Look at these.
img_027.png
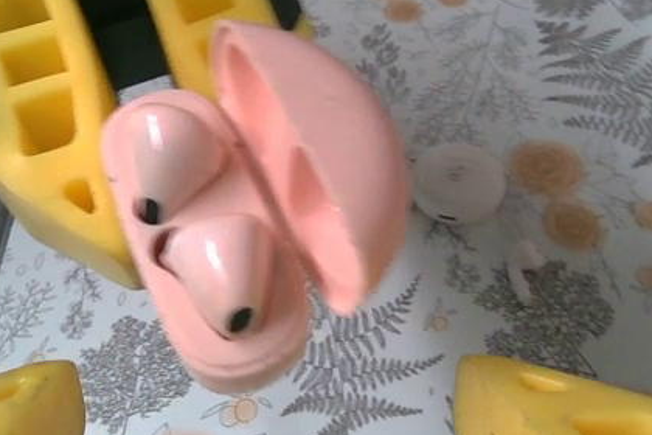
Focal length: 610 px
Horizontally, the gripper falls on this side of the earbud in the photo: right
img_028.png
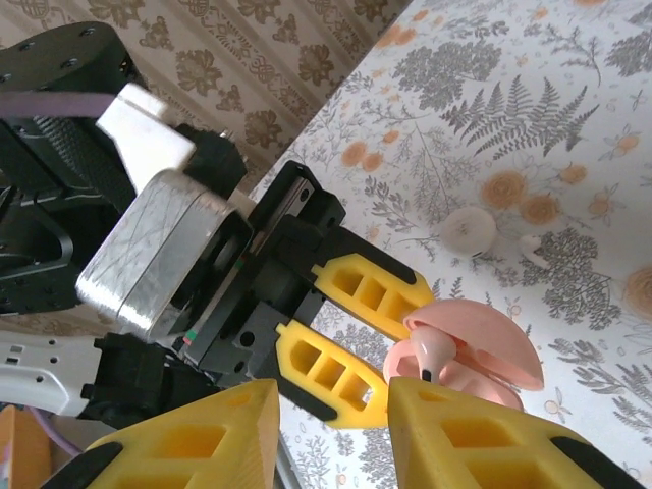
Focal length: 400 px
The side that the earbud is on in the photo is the right.
